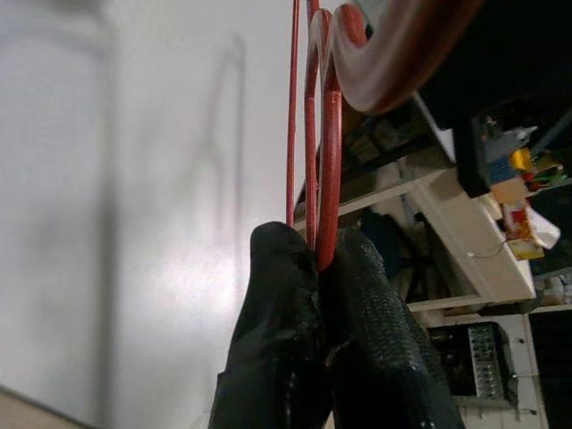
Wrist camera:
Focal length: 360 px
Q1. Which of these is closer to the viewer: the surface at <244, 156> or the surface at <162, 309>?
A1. The surface at <162, 309>

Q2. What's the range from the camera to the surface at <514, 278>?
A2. Roughly 41.0 in

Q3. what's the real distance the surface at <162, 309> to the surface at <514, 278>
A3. Roughly 44.1 in

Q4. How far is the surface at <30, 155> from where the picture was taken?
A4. Roughly 7.5 in

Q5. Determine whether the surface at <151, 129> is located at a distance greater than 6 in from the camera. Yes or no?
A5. Yes

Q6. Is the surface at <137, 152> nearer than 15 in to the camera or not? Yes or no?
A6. Yes

